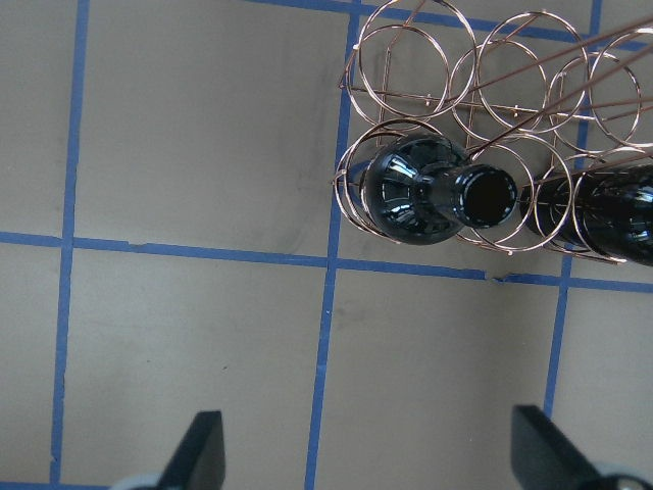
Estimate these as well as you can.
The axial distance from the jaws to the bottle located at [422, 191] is 11.3 centimetres.
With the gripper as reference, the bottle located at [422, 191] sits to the right.
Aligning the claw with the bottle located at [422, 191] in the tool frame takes 4.0 centimetres to the right and 7.9 centimetres up.
